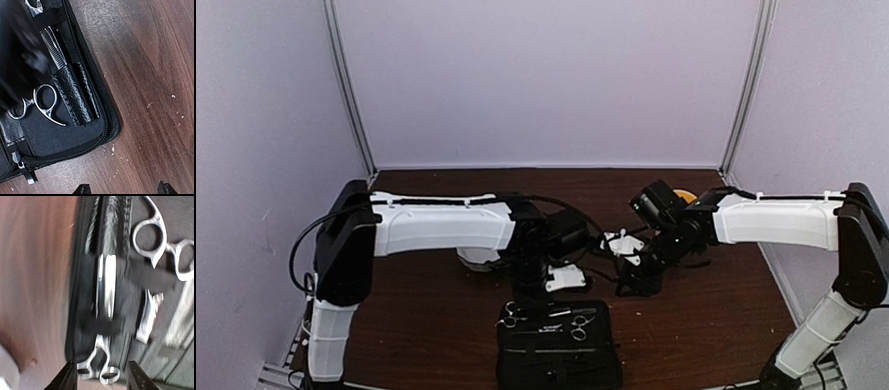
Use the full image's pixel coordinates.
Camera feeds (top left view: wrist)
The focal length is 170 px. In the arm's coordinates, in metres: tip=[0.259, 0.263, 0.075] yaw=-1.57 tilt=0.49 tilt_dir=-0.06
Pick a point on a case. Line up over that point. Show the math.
Case: at (58, 131)
Where the gripper would land: (122, 162)
Error right in the picture ≈ -0.058 m
Error up in the picture ≈ 0.031 m
Picture right, in the arm's axes = (cos(yaw), sin(yaw)) = (cos(-1.57), sin(-1.57)) = (0.001, -1.000)
Picture up, in the arm's axes = (-sin(yaw), cos(yaw)) = (1.000, 0.001)
Move = error right × picture right + error up × picture up = -0.058 × (0.001, -1.000) + 0.031 × (1.000, 0.001) = (0.031, 0.058) m
Target = tip + move = (0.259, 0.263) + (0.031, 0.058) = (0.290, 0.321) m
Length of the move = √(0.031² + 0.058²) = 0.066 m
Already lined up (within 0.02 m)? 0.066 ≥ 0.02, so no
